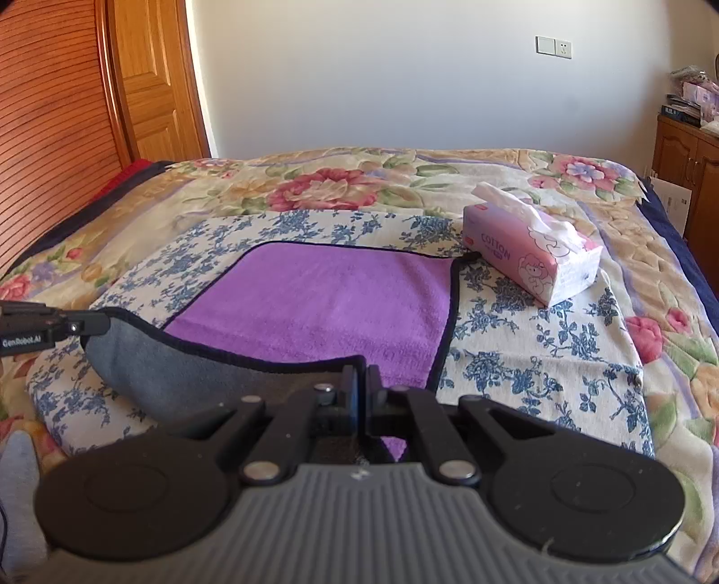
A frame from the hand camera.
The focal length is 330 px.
<question>Tell me how far into the scene the spot at <102, 430> sits, measured from the camera. In inches, please.</question>
<answer>From the viewpoint of this photo, the spot at <102, 430> is 8.3 in away.</answer>
<question>Now find how far the pink tissue pack at <535, 256> is from the wooden door at <153, 81>. In inches, please.</question>
<answer>Going straight from the wooden door at <153, 81> to the pink tissue pack at <535, 256> covers 76.6 in.</answer>
<question>Please tell me whether the spot at <599, 335> or the wooden door at <153, 81> is farther from the camera.</question>
<answer>Of the two, the spot at <599, 335> and the wooden door at <153, 81>, the farther is the wooden door at <153, 81>.</answer>
<question>What's the distance from my viewpoint to the pink tissue pack at <535, 256> in inches?</question>
<answer>The pink tissue pack at <535, 256> is at a depth of 11.6 in.</answer>
<question>Work out how far the spot at <331, 34> is from the spot at <102, 430>. In inches, please.</question>
<answer>Straight-line distance, the spot at <331, 34> to the spot at <102, 430>: 68.6 in.</answer>
